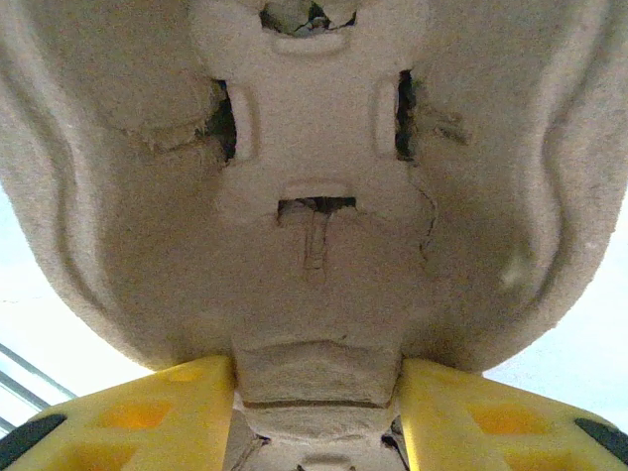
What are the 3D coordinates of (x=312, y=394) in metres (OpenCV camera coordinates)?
(0.000, 0.034, 0.083)

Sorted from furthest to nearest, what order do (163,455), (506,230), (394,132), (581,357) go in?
1. (581,357)
2. (394,132)
3. (506,230)
4. (163,455)

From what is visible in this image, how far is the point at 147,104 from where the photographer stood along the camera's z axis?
0.078 metres

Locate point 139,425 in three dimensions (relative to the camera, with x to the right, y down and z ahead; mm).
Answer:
(-32, 35, 71)

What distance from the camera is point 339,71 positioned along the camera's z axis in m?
0.097

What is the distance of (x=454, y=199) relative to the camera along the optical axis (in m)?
0.090

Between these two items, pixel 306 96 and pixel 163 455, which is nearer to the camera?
pixel 163 455

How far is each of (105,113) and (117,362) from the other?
151mm

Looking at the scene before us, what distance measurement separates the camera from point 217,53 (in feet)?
0.316

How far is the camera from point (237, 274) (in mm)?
96

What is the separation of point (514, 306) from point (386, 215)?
0.043m

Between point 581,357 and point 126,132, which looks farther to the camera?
point 581,357

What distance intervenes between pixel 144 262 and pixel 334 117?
0.058 m

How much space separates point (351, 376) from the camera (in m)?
0.080

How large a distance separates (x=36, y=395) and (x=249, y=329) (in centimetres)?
18.4

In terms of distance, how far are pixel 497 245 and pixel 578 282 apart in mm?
15

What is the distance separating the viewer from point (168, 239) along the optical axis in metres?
0.091

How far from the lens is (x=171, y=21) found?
8.7 centimetres

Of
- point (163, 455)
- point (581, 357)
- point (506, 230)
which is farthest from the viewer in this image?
point (581, 357)

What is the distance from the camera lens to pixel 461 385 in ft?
0.248

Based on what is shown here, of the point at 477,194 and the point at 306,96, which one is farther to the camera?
the point at 306,96

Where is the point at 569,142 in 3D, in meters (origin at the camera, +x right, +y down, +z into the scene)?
(0.040, -0.015, 0.061)

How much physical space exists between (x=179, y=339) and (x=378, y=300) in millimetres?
45
